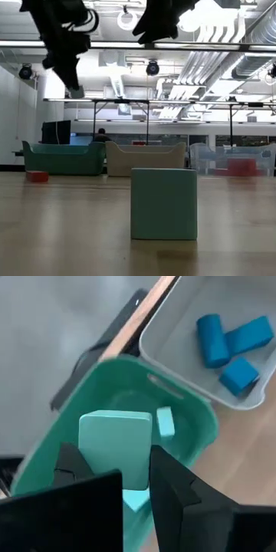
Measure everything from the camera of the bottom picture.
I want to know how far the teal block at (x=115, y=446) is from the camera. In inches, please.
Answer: 3.9 in
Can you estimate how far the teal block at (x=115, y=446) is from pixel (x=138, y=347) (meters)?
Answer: 0.256 m
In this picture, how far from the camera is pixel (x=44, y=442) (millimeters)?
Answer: 251 mm
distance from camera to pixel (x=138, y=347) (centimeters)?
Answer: 33.3 cm
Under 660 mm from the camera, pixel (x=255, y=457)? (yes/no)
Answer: yes
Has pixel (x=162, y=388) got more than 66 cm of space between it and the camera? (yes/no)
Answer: no
